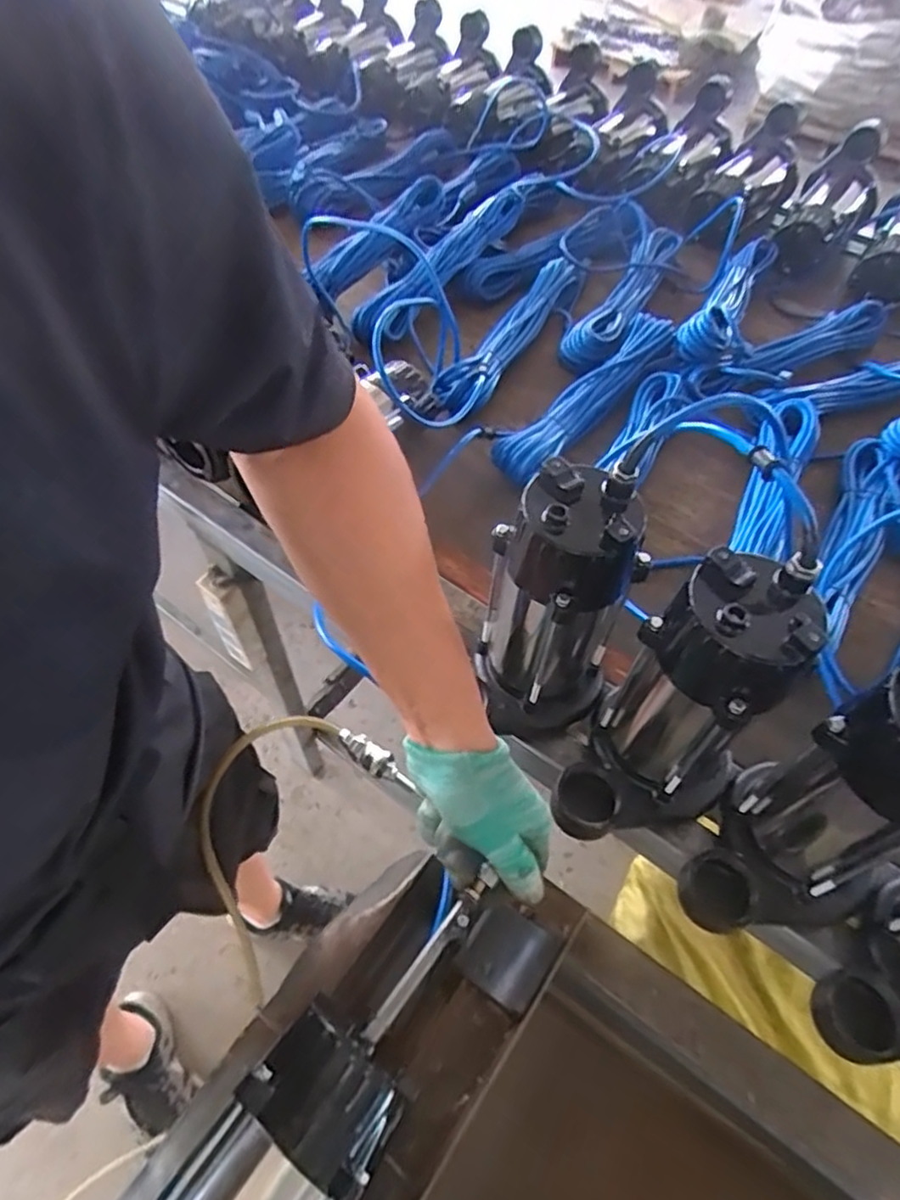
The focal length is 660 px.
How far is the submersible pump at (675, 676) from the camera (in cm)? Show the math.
Edges: (795, 554), (593, 840)
Physical span ≈ 25.2 cm
Span in the image = sqrt((795 - 593)^2 + (840 - 554)^2) = 350 px
Depth = focal length * physical span / span in the image = 660 * 25.2 / 350 = 47.5 cm
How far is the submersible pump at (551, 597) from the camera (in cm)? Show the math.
Edges: (580, 464), (539, 739)
Physical span ≈ 22.1 cm
Span in the image = sqrt((580 - 539)^2 + (739 - 464)^2) = 278 px
Depth = focal length * physical span / span in the image = 660 * 22.1 / 278 = 52.5 cm
